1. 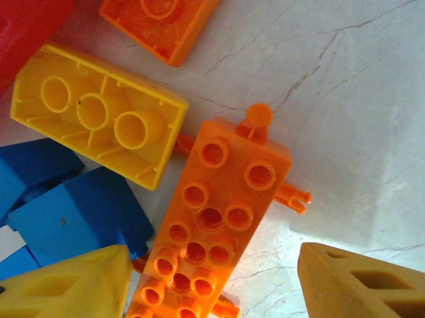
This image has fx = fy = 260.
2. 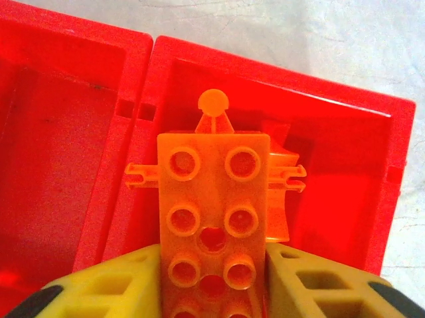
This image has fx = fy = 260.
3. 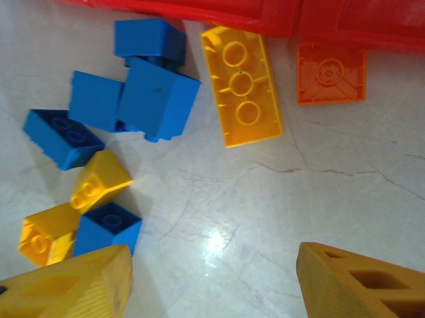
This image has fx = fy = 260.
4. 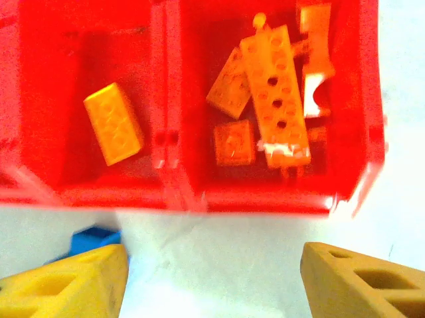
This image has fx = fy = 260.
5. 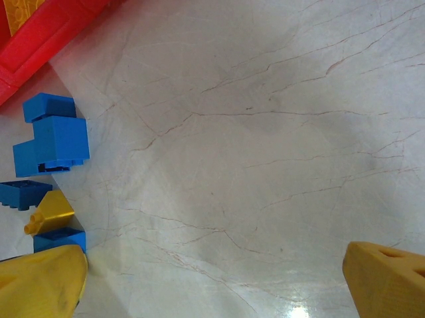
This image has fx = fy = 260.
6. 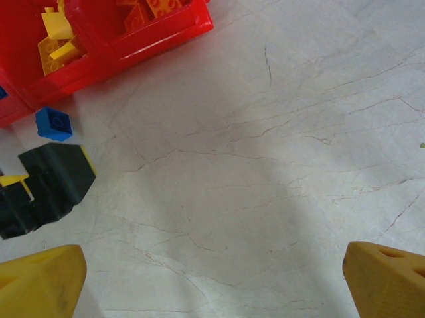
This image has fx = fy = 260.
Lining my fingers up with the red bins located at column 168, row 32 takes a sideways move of 42 millimeters to the left.
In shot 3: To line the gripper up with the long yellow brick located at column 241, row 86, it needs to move 16 millimeters to the right.
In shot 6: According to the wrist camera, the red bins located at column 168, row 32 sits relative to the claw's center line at 73 millimeters up.
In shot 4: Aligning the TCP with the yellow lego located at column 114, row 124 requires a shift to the left.
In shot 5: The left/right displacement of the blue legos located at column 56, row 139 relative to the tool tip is 132 millimeters to the left.
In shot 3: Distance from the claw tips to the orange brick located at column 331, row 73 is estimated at 106 millimeters.
